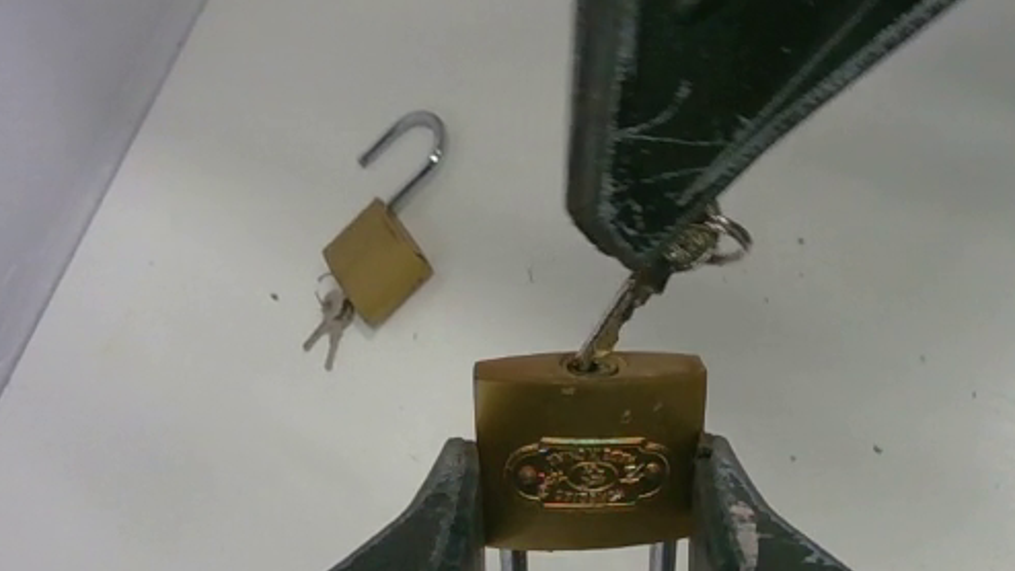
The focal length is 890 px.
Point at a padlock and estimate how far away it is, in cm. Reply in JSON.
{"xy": [590, 432], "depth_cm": 13.9}
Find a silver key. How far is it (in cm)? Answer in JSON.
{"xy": [335, 309], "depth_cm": 55.0}
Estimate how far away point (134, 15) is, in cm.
69.0
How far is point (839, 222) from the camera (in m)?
0.44
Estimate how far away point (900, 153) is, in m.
0.44
